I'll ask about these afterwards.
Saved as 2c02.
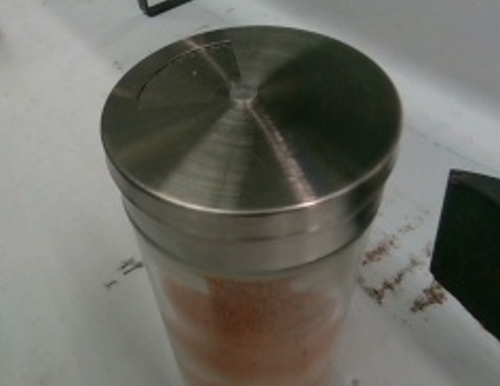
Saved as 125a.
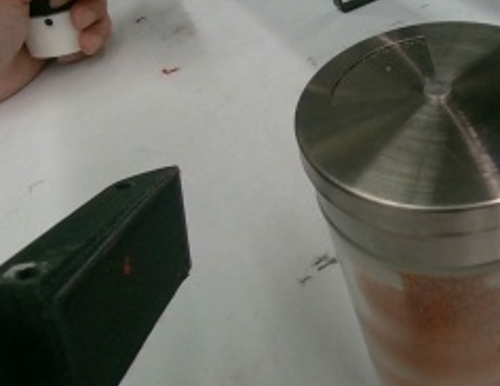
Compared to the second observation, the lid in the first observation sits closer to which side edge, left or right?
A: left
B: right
A
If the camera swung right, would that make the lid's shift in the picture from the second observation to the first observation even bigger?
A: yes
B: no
A
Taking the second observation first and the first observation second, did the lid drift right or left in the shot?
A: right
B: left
B
